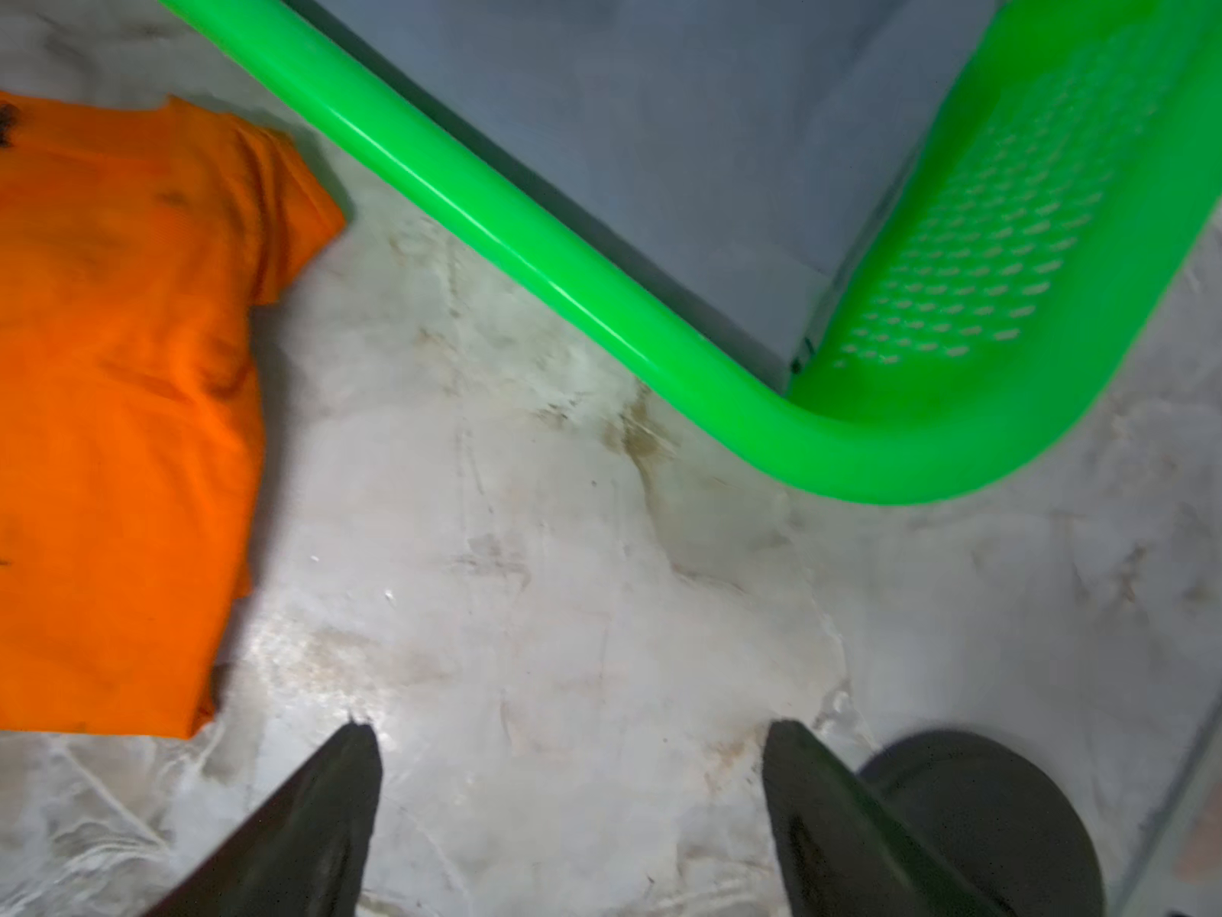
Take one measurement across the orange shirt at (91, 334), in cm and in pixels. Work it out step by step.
True size ~ 22.9 cm
Endpoints: (83, 731), (97, 109)
Apparent size = sqrt((97 - 83)**2 + (731 - 109)**2) = 622 px
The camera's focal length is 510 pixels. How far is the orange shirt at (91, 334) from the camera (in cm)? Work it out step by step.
Depth = focal length * true size / apparent size = 510 * 22.9 / 622 = 18.8 cm
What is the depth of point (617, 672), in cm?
21.2
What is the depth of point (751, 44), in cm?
16.0
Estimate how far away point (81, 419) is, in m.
0.18
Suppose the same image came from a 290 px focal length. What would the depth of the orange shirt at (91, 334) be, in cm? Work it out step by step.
Depth = focal length * true size / apparent size = 290 * 22.9 / 622 = 10.7 cm
